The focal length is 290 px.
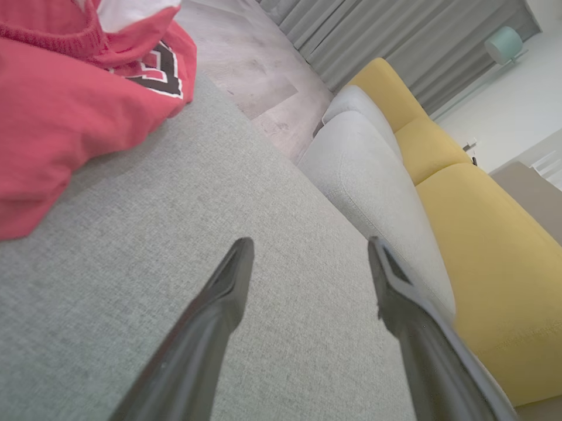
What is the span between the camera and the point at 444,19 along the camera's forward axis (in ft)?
9.462

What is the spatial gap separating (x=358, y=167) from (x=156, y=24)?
642 millimetres

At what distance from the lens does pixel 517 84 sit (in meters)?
2.239

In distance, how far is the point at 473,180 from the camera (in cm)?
127.9

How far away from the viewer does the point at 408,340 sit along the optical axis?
0.070 m

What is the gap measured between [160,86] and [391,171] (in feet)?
3.197

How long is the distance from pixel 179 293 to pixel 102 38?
16.7 centimetres

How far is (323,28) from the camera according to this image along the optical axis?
10.471 feet

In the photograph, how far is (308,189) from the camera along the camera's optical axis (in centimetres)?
39.2

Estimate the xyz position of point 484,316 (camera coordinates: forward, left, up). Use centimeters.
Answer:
(74.1, -57.8, -30.3)

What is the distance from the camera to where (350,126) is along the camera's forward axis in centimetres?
118.2

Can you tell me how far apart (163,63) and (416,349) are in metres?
0.265

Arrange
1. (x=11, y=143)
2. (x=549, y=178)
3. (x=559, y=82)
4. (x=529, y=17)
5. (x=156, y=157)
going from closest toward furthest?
(x=11, y=143)
(x=156, y=157)
(x=549, y=178)
(x=559, y=82)
(x=529, y=17)

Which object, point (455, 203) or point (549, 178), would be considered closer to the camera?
point (455, 203)

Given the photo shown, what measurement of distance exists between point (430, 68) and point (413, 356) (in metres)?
3.835

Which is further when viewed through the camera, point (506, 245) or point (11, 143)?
point (506, 245)

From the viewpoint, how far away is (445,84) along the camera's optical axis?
10.334 feet

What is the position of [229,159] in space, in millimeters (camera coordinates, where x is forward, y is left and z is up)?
(286, 49, 49)

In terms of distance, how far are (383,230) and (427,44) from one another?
329.3 centimetres

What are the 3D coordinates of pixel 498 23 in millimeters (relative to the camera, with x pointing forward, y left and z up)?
(2783, -2274, 1978)

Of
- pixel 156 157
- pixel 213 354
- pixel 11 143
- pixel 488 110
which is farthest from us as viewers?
pixel 488 110

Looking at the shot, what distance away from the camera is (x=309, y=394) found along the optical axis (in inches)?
7.30

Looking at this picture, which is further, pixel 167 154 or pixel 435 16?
pixel 435 16
